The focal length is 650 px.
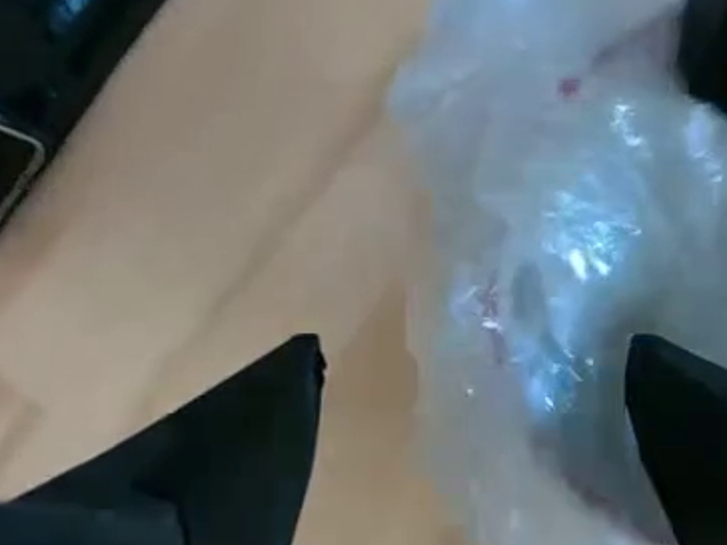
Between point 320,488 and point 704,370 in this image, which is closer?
point 704,370

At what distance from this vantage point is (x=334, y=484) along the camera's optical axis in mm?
155

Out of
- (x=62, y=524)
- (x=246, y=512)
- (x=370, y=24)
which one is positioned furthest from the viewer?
(x=370, y=24)

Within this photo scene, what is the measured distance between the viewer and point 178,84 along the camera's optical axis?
15.3 centimetres

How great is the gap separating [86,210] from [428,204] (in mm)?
78

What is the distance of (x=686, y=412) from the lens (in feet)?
0.274

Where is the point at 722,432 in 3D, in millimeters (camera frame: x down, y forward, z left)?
(20, 75, -44)

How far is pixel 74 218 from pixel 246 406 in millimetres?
97

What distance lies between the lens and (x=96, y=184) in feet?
0.509

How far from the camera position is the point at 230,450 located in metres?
0.071

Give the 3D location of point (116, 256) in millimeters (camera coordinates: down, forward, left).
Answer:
(-4, 155, 56)

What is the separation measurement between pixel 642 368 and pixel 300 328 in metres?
0.081

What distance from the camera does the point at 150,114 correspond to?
153mm

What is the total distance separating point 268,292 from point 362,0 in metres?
0.071

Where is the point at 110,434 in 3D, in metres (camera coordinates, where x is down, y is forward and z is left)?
(0.038, 0.158, 0.058)

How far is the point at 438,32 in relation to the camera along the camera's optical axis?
0.147 meters

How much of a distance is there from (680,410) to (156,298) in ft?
0.379

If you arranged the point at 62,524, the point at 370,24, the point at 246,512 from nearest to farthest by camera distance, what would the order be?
the point at 62,524 < the point at 246,512 < the point at 370,24

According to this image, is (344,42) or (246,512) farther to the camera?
(344,42)

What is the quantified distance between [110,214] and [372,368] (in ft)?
0.229

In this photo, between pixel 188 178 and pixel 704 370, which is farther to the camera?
pixel 188 178

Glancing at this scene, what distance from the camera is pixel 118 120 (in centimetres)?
15.4

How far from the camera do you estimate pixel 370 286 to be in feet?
0.498
